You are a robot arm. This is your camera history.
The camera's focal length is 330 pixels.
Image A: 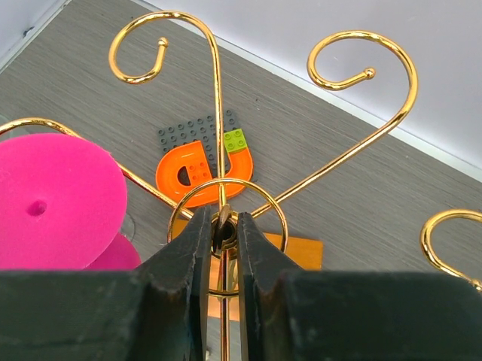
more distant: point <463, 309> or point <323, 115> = Point <323, 115>
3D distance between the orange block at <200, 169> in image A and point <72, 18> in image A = 0.400 meters
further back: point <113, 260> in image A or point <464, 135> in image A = Point <464, 135> in image A
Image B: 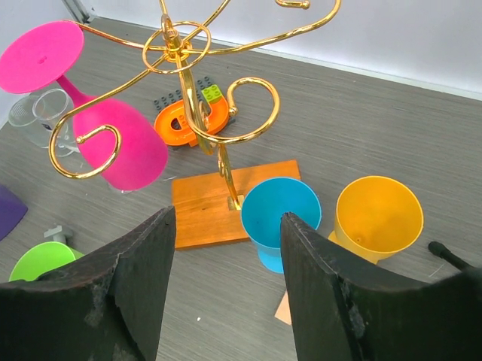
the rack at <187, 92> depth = 0.288 meters
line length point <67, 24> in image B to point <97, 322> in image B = 0.271 meters
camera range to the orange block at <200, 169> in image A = 0.475 meters
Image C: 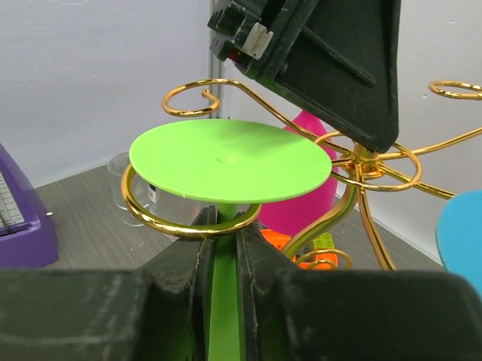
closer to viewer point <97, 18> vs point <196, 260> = Point <196, 260>
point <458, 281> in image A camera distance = 0.036 meters
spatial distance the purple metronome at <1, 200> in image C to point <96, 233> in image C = 0.153 meters
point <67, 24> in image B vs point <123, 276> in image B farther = Point <67, 24> in image B
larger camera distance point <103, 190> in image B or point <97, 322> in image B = Point <103, 190> in image B
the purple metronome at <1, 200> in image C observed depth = 0.414 meters
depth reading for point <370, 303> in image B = 0.052 meters
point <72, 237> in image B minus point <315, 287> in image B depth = 0.469 meters
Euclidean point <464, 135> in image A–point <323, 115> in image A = 0.201 meters
